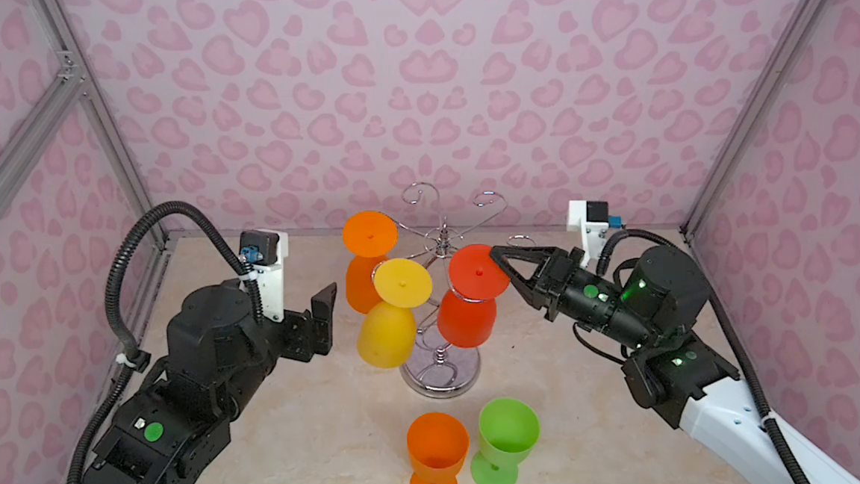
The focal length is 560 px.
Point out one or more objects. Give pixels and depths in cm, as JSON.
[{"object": "green plastic wine glass", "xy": [509, 427], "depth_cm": 82.4}]
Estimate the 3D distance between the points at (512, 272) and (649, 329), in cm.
16.4
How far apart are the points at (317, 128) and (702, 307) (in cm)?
76.1
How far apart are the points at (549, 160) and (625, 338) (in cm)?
60.9
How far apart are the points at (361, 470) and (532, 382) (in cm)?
33.9
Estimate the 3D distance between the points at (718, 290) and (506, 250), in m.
0.744
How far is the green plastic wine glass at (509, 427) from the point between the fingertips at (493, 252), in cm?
29.1
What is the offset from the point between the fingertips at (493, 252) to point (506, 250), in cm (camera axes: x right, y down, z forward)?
1.5, -0.1, -0.9
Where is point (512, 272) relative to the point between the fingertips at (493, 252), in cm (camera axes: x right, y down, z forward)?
1.9, 2.5, -2.4
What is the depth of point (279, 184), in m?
1.170
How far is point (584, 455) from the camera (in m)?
0.914
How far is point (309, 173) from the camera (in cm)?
115.1
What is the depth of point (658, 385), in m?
0.561
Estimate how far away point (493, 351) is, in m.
1.034
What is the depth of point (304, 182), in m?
1.160
